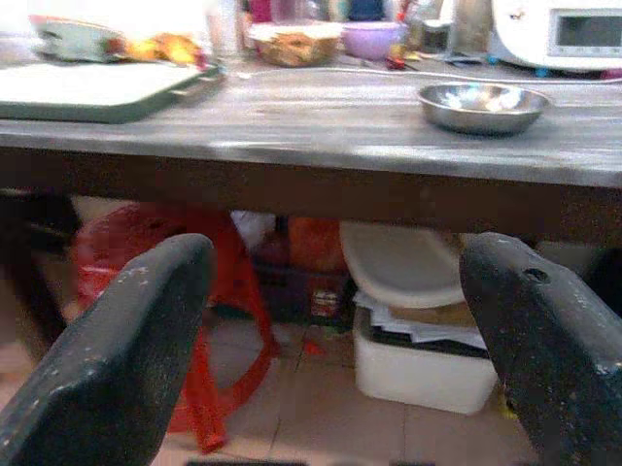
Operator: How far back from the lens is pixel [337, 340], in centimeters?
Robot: Maybe 108.8 cm.
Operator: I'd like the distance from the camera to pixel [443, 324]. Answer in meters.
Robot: Close to 0.788 m.
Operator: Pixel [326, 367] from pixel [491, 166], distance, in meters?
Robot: About 0.794 m.
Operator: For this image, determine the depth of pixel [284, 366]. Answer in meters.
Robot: Somewhere near 1.015 m.
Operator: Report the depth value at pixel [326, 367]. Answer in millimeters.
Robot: It's roughly 1011 mm from the lens.
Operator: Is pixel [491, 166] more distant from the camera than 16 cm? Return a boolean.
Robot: true
